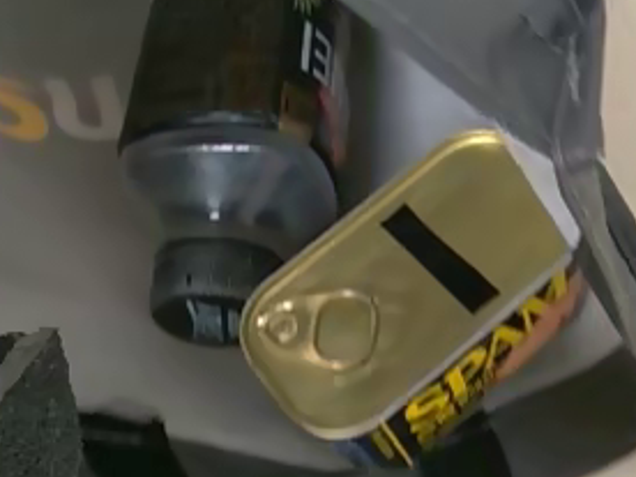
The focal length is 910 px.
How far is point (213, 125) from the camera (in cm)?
26.4
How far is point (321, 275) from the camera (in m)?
0.257
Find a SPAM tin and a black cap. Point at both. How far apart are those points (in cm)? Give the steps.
SPAM tin: at (432, 293), depth ≈ 25.2 cm
Black cap: at (206, 277), depth ≈ 25.6 cm
Offset in the image plane ≈ 6.4 cm
Depth offset = 25.6 − 25.2 = 0.4 cm
Total distance = √(offset in the image plane² + depth offset²) = √(6.4² + 0.4²) = 6.4 cm
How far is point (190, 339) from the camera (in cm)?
27.1
